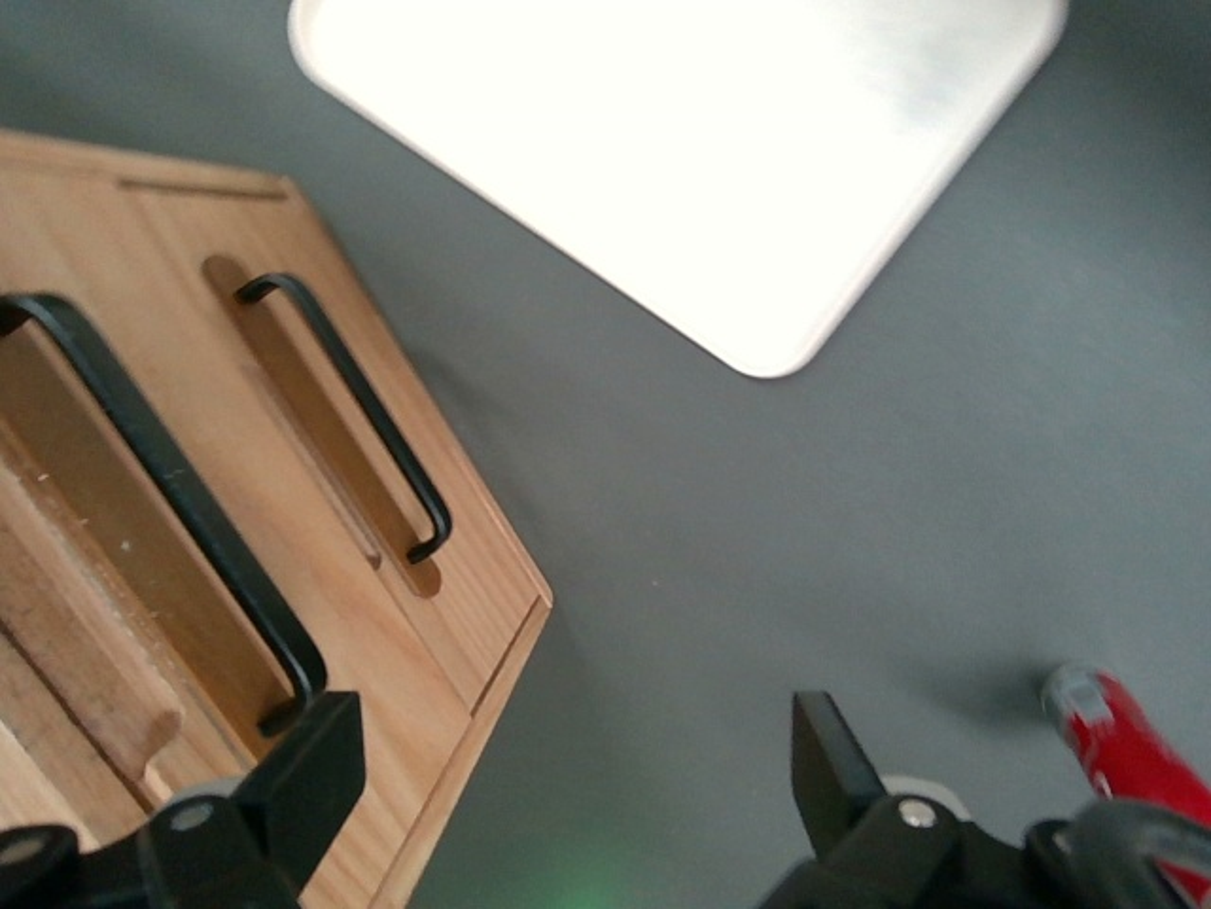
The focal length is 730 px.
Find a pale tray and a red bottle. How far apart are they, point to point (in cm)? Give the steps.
Pale tray: pixel (699, 131), depth ~ 43.5 cm
Red bottle: pixel (1128, 730), depth ~ 44.0 cm
Offset across the image ~ 44.6 cm
Depth offset = 44.0 - 43.5 = 0.5 cm
Distance = sqrt(offset across the image**2 + depth offset**2) = sqrt(44.6**2 + 0.5**2) = 44.6 cm
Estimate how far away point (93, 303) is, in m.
0.287
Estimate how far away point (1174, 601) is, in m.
0.472
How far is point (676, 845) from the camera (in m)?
0.593
